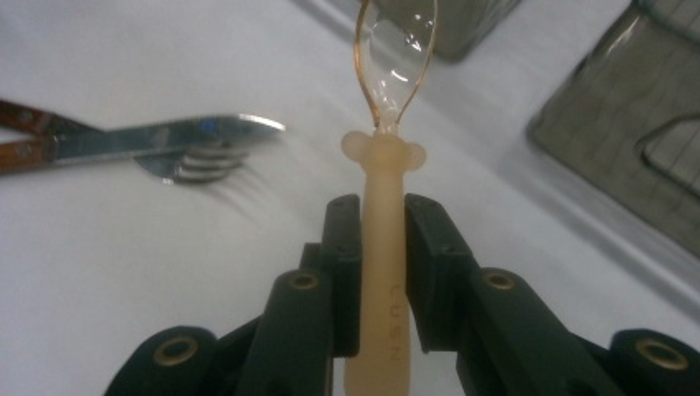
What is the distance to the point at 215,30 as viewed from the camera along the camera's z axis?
19.1 centimetres

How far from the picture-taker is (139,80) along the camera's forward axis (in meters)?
0.18

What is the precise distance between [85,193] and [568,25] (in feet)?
0.84

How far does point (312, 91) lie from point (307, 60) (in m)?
0.02

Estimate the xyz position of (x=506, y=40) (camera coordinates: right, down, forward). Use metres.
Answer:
(0.082, -0.083, 0.185)

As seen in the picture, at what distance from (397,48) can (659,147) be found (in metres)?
0.10

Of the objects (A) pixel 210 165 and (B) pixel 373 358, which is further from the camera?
(A) pixel 210 165

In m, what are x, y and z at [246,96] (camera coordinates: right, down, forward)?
(-0.051, -0.052, 0.179)

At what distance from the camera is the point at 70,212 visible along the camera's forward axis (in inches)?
6.47

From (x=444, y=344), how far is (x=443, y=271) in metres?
0.02

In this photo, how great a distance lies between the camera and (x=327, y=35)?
0.19 metres

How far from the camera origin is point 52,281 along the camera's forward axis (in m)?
0.16

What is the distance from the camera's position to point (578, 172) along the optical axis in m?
0.16

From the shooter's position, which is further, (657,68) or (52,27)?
(52,27)

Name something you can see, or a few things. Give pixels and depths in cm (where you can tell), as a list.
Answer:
- clear bowl (397, 50)
- small spoon (383, 273): 8.3 cm

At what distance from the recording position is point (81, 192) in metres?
0.17

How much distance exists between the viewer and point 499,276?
71 mm

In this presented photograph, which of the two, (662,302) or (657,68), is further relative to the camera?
(662,302)
